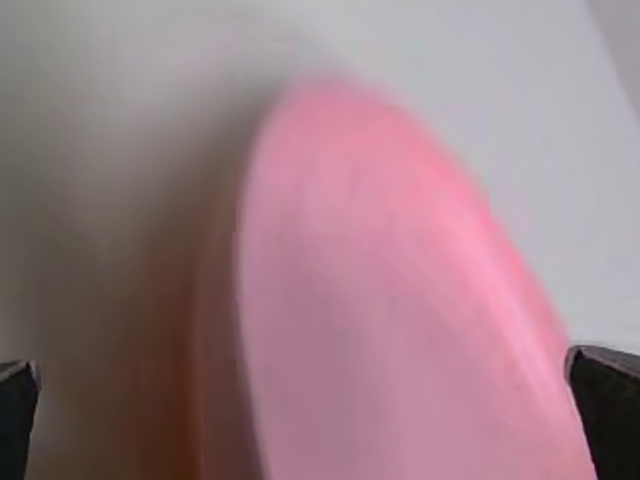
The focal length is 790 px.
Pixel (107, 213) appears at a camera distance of 16.0 centimeters.
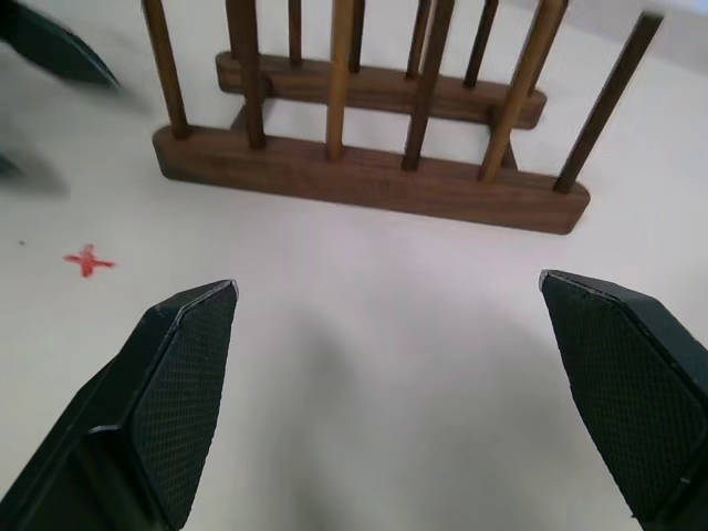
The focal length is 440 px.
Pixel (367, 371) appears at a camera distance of 15.9 centimeters.
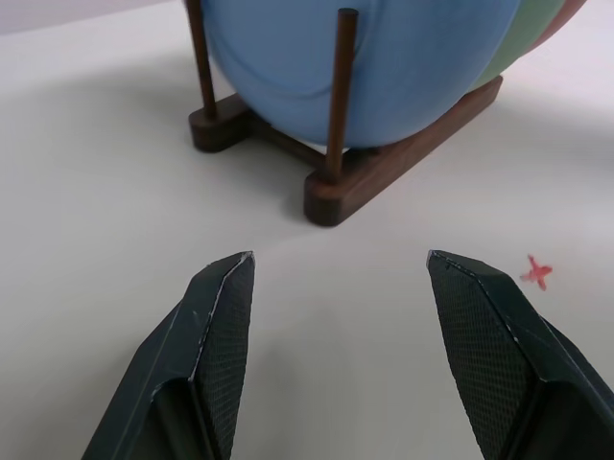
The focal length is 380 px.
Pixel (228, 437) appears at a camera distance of 7.3 centimeters.
